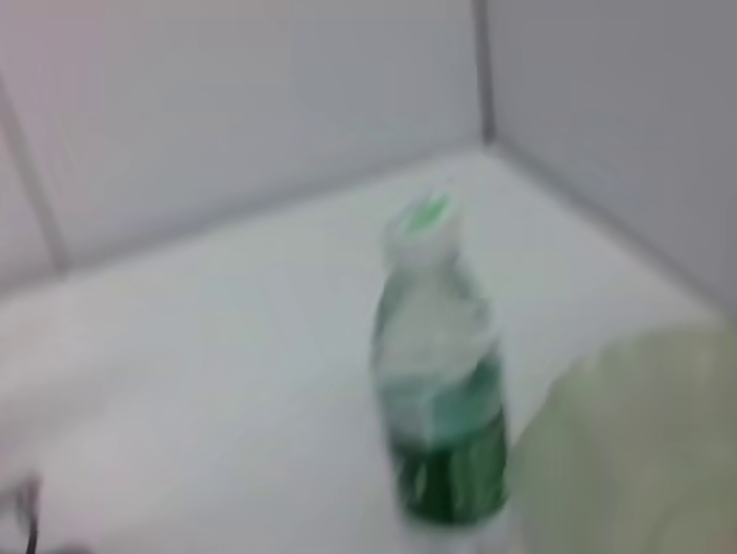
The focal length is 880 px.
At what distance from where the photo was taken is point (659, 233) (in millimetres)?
613

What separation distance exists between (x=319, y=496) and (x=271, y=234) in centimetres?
30.8

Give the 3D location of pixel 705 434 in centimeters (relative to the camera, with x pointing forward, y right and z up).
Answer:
(45.6, 17.5, -8.2)

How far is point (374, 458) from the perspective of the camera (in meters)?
0.51

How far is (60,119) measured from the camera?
2.328ft

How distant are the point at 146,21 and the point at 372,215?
23.5 centimetres

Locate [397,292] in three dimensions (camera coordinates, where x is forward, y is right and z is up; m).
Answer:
(0.367, 0.012, -0.007)

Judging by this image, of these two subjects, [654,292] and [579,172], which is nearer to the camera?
[654,292]

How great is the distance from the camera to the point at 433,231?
344 millimetres

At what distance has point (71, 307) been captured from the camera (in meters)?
0.70

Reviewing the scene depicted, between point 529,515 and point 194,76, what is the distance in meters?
0.46

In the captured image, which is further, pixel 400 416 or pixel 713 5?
pixel 713 5

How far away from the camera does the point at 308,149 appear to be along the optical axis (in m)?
0.79

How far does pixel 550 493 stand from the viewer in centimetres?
40.3

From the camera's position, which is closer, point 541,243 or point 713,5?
point 713,5

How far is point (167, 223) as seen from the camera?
779 mm

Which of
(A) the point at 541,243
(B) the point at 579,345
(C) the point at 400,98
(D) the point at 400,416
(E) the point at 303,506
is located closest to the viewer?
(D) the point at 400,416

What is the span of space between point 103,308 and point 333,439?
259 mm

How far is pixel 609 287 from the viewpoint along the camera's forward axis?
60.4 cm

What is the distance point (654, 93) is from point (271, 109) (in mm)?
333

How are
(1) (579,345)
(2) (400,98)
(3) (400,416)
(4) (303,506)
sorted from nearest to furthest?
1. (3) (400,416)
2. (4) (303,506)
3. (1) (579,345)
4. (2) (400,98)

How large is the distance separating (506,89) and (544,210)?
5.45 inches

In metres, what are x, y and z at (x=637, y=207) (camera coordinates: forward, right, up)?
(0.631, 0.194, 0.050)
